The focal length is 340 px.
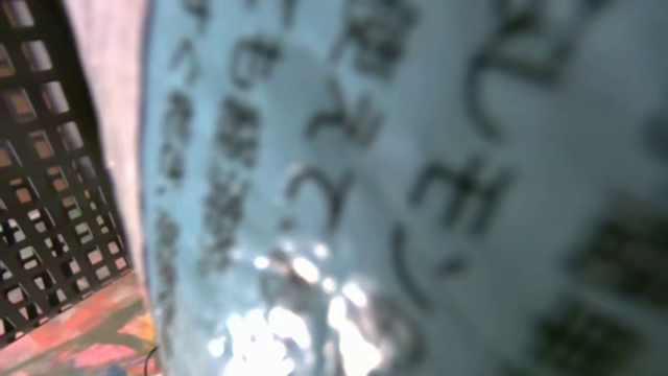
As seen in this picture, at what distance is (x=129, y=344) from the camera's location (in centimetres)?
107.9

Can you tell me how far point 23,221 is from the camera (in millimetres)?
299

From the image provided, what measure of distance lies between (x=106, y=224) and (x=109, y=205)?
0.025 m

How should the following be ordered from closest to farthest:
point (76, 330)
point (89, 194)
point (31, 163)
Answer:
1. point (31, 163)
2. point (89, 194)
3. point (76, 330)

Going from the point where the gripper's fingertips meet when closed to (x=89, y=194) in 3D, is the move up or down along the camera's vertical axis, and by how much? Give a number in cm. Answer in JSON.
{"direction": "up", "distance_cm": 2.7}

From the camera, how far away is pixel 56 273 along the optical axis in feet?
1.145

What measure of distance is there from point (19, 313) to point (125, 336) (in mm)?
856

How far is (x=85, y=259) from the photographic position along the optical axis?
1.200 feet

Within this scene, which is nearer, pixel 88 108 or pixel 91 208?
pixel 88 108

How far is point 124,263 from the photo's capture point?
409mm

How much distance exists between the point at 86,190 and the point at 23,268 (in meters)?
0.093

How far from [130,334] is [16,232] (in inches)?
37.23

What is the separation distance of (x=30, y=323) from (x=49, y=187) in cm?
17.3

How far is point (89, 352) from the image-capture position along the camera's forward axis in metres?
0.981

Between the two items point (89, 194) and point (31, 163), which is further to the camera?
point (89, 194)

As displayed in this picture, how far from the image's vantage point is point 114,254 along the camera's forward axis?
391 mm

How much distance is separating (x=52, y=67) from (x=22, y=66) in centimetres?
1.8

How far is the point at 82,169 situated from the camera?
0.315 metres

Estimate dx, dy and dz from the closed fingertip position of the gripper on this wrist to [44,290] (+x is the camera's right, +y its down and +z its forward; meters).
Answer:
(-0.299, 0.074, 0.255)

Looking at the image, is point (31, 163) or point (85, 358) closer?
point (31, 163)

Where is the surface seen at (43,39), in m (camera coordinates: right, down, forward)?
(-0.213, -0.109, 0.249)

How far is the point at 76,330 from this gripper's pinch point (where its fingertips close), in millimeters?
1143

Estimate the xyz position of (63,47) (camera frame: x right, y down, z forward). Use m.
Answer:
(-0.207, -0.107, 0.259)

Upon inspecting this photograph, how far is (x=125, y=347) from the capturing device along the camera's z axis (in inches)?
42.25

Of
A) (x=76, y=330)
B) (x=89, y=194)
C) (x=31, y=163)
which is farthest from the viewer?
(x=76, y=330)

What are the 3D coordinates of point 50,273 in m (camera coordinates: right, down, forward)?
(-0.288, 0.089, 0.344)
